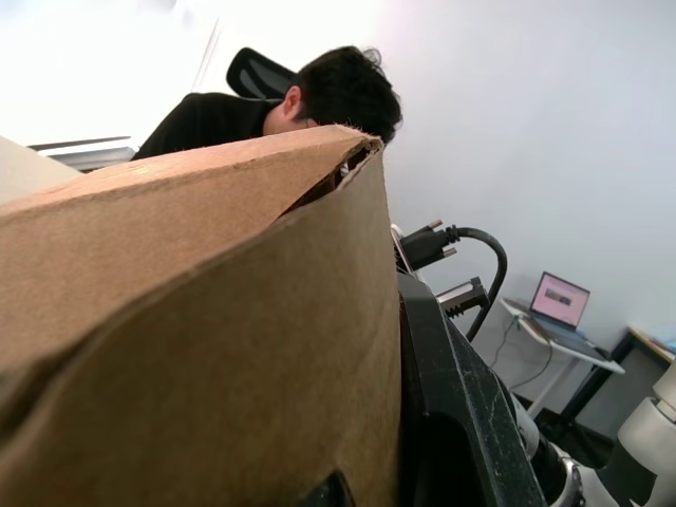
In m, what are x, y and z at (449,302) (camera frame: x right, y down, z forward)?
(0.059, 0.027, 0.222)

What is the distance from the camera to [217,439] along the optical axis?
0.05 meters

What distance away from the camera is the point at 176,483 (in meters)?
0.04

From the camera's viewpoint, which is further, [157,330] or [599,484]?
[599,484]

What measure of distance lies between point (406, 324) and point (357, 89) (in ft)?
2.78

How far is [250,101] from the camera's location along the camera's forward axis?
3.087ft

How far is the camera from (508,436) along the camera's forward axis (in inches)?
2.37

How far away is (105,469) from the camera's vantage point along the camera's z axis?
0.133 feet

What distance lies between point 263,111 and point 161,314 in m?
0.96

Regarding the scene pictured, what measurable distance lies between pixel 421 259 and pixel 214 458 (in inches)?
8.34

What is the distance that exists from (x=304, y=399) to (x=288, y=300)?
0.52 inches

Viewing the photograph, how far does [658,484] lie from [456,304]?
21.0 centimetres

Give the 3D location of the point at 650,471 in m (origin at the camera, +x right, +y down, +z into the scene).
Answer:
(0.216, 0.152, 0.285)

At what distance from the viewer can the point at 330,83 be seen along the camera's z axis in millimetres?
843

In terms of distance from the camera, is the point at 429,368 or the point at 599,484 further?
the point at 599,484

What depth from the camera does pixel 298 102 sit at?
86.4 centimetres

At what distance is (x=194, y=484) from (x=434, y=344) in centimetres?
4.0

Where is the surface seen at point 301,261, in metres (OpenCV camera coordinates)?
(-0.005, 0.001, 0.056)

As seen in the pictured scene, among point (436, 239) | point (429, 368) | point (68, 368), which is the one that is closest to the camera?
point (68, 368)

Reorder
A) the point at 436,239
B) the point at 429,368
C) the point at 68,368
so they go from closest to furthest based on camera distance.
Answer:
the point at 68,368 → the point at 429,368 → the point at 436,239

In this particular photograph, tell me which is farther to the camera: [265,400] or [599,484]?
[599,484]

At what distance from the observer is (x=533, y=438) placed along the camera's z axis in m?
0.29

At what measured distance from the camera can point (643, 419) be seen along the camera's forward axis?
30.5 cm
